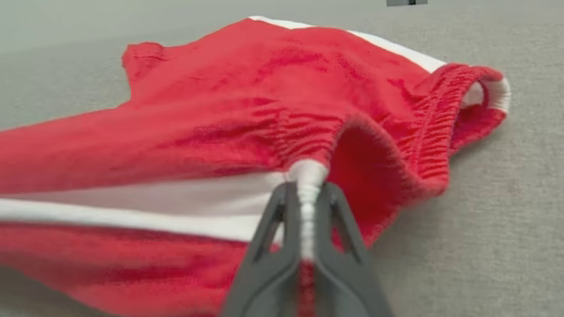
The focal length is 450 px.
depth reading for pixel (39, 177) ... 6.2 inches
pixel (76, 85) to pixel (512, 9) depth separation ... 2.5 inches
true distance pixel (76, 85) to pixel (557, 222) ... 15.6 inches
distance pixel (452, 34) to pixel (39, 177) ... 11.5 inches
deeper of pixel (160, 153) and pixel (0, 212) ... Pixel (0, 212)
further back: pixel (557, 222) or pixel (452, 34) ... Pixel (452, 34)
